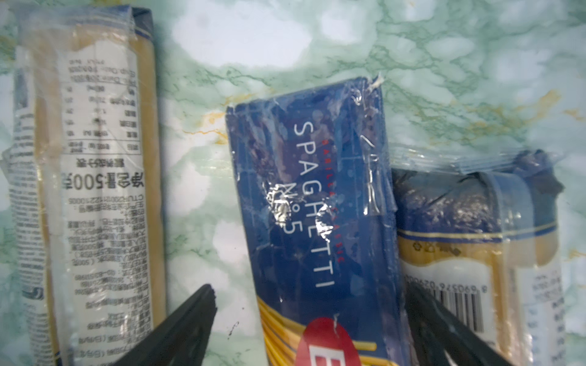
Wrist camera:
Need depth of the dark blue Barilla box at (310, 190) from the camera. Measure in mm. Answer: 90 mm.
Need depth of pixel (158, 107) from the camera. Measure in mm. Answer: 134 mm.
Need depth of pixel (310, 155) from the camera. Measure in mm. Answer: 90 mm.
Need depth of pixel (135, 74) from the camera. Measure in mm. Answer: 113 mm.
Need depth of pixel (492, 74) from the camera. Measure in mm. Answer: 111 mm.
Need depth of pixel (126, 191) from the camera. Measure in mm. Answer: 114 mm.
